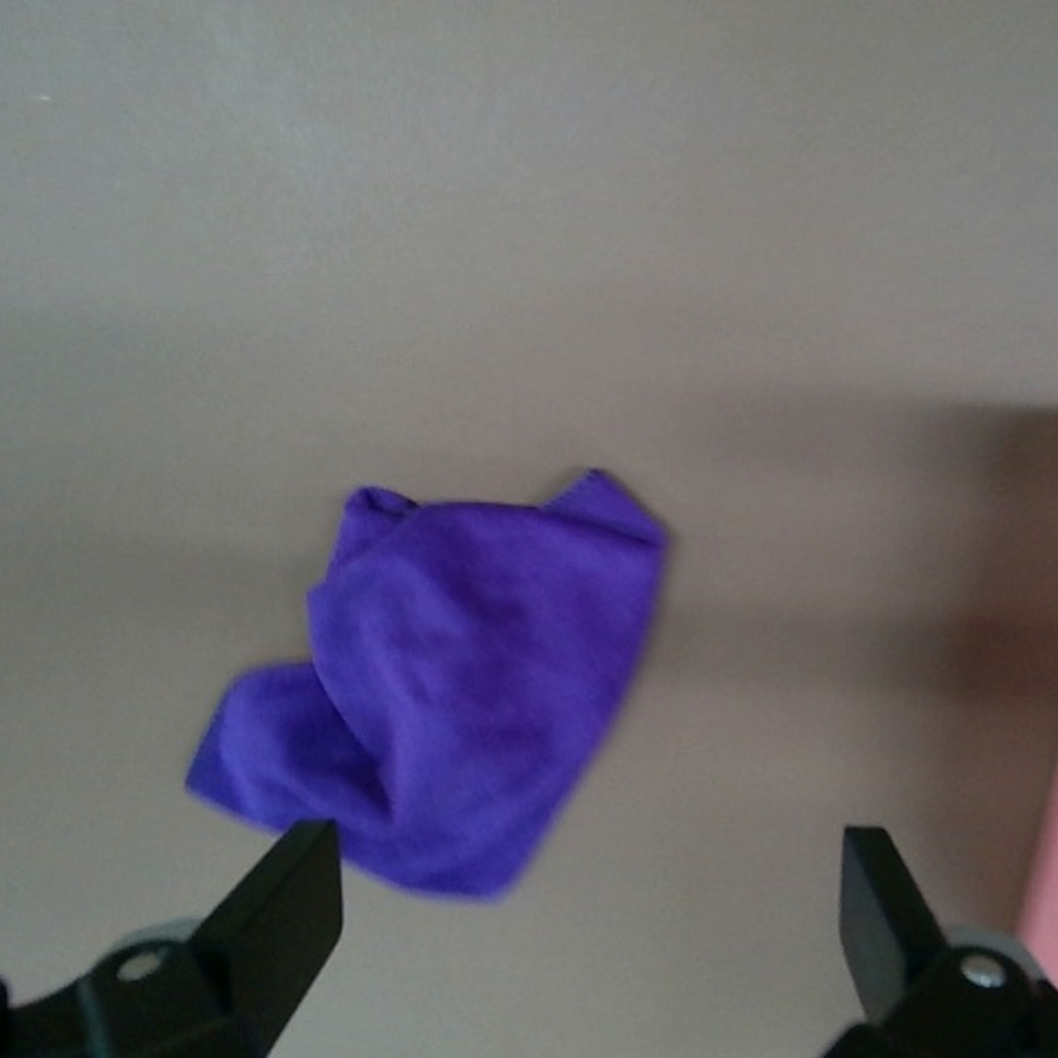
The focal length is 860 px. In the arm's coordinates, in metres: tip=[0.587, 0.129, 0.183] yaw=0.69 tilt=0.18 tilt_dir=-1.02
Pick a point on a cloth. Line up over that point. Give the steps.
Cloth: at (439, 686)
Where the gripper would land: (633, 557)
Offset right in the picture ≈ -0.074 m
Offset up in the picture ≈ -0.044 m
Picture right, in the arm's axes = (cos(yaw), sin(yaw)) = (cos(0.69), sin(0.69)) = (0.771, 0.637)
Picture up, in the arm's axes = (-sin(yaw), cos(yaw)) = (-0.637, 0.771)
Move = offset right × picture right + offset up × picture up = -0.074 × (0.771, 0.637) + (-0.044) × (-0.637, 0.771) = (-0.029, -0.081) m
Goal = tip + move = (0.587, 0.129) + (-0.029, -0.081) = (0.558, 0.048) m
Distance to move = √((-0.029)² + (-0.081)²) = 0.086 m
Already lined up (within 0.02 m)? 0.086 ≥ 0.02, so no
